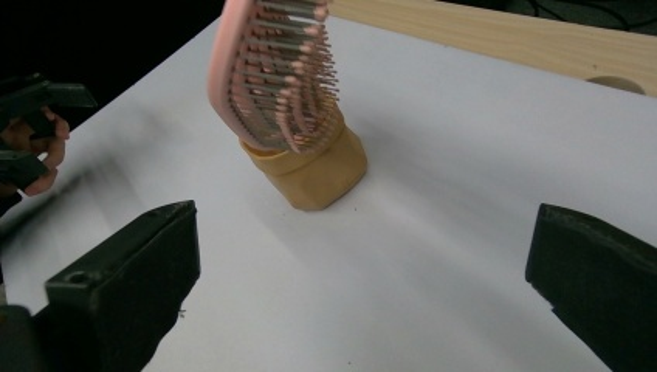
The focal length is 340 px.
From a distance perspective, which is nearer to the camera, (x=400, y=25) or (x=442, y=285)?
(x=442, y=285)

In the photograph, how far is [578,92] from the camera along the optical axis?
275 mm

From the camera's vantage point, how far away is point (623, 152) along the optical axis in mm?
236

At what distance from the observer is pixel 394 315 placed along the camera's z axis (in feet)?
0.733

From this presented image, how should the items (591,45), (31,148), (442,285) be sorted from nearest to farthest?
(442,285) < (591,45) < (31,148)

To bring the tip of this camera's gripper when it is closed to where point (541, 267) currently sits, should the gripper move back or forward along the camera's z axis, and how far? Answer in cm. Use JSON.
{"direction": "back", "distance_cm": 2.8}

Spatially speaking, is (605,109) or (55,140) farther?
(55,140)

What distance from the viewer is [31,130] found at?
1.257 ft

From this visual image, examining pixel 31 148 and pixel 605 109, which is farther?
pixel 31 148

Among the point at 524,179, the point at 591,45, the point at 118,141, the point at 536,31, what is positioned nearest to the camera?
the point at 524,179

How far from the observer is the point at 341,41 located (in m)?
0.421

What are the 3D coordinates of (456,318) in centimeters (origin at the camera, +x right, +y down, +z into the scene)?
(8.1, 8.3, 21.1)

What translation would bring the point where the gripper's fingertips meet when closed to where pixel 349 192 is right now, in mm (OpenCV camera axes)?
(10, 0, 177)

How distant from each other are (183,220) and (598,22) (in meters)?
1.660

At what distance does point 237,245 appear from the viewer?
0.297 m

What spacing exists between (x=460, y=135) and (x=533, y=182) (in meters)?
0.069

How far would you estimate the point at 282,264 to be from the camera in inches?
10.70

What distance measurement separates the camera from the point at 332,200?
28.1 centimetres

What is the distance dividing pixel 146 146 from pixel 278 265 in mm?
274

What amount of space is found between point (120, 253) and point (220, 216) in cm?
26.6

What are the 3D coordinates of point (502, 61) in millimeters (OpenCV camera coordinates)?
(167, -119, 320)

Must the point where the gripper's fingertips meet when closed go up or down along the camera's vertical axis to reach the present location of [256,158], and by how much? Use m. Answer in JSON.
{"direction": "up", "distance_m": 0.025}

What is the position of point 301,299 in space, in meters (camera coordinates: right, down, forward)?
(-0.020, 0.085, 0.250)

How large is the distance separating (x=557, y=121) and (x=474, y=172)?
0.257 ft

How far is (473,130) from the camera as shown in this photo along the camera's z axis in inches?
11.23

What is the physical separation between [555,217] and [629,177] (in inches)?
8.23

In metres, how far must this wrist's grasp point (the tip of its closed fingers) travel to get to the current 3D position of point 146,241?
0.064
